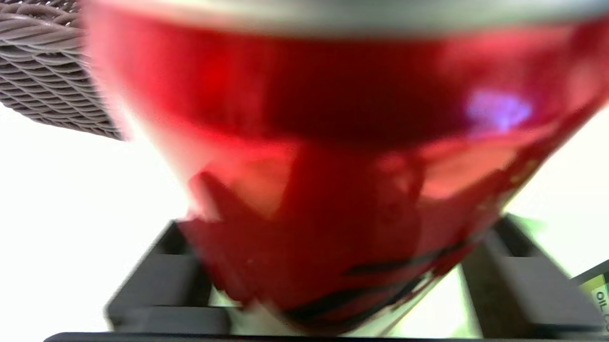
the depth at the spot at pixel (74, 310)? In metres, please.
Looks like 0.149 metres.
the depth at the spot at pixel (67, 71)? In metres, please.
Looks like 0.145 metres.
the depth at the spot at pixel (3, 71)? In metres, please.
Looks like 0.158 metres.
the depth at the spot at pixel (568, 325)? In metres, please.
Looks like 0.063 metres.
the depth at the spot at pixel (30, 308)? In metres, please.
Looks like 0.148 metres.
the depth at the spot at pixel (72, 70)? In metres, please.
Looks like 0.144 metres.
